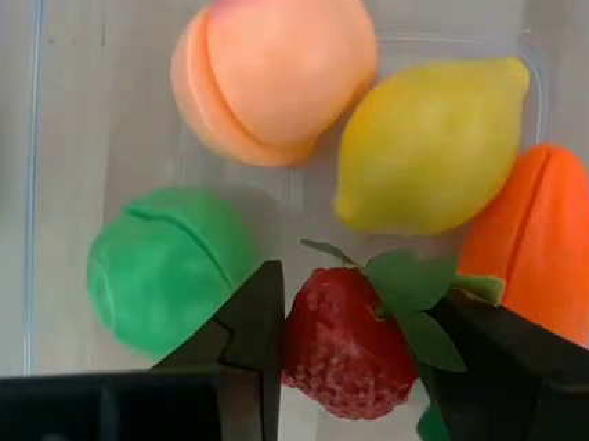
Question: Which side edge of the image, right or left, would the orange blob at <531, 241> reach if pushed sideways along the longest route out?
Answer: left

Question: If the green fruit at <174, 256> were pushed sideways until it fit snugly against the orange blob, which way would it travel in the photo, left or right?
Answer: right

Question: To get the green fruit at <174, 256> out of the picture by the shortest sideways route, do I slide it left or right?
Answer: left

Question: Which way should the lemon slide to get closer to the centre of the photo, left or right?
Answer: left

